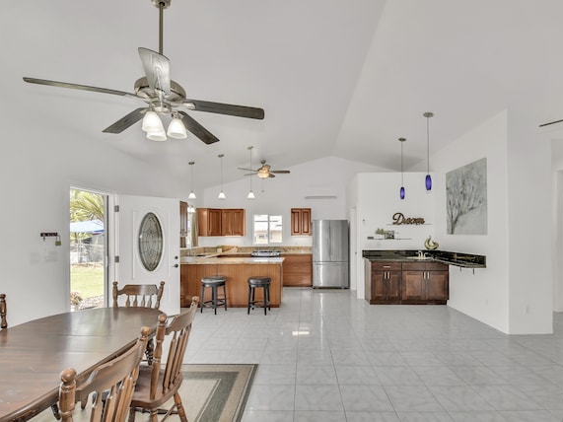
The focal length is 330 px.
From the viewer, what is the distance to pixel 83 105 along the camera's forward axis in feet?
11.4

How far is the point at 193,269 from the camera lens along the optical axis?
6222mm

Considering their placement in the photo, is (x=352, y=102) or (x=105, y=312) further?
(x=352, y=102)

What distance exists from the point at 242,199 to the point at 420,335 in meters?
6.00

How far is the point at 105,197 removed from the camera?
5.11 m

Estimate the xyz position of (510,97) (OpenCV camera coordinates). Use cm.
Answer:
(283, -141, 409)

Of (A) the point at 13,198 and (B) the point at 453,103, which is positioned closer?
(A) the point at 13,198

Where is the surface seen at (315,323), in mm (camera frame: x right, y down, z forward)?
(509, 1718, 5041)

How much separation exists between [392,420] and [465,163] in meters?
4.42

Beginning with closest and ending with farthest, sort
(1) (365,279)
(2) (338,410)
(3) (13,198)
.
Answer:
(2) (338,410) < (3) (13,198) < (1) (365,279)

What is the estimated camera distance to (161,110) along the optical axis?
2195 millimetres

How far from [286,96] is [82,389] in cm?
379

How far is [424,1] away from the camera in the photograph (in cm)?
274

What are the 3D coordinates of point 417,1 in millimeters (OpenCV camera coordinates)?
(1135, -1748, 2761)

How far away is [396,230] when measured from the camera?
6869mm

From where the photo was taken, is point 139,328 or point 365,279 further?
point 365,279

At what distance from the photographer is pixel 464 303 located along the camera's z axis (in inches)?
219

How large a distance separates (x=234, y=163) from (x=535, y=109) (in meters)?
5.32

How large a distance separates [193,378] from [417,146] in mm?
5677

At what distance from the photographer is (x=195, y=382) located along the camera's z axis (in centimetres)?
315

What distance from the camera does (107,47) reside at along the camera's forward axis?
2.59m

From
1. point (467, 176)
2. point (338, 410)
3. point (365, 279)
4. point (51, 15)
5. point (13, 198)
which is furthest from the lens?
point (365, 279)

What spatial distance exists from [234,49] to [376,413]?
10.7 ft
